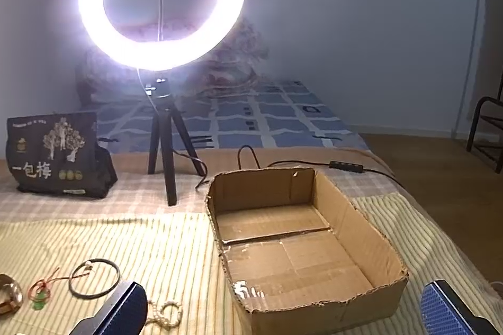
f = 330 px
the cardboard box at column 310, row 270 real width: 18.7 centimetres.
